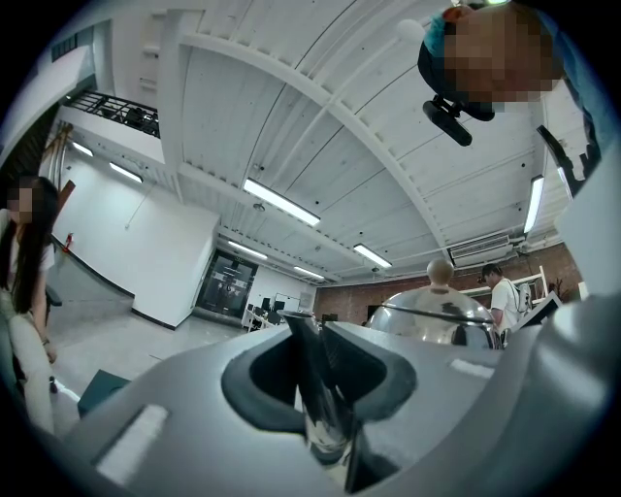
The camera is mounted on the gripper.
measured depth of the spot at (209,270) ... 4.0 m
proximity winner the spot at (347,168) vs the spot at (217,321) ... The spot at (347,168)
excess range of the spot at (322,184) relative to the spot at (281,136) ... 0.6 m
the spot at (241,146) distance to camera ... 1.6 m
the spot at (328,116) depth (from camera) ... 1.2 m
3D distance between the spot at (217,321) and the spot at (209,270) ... 1.6 m
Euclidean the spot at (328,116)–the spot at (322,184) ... 0.9 m
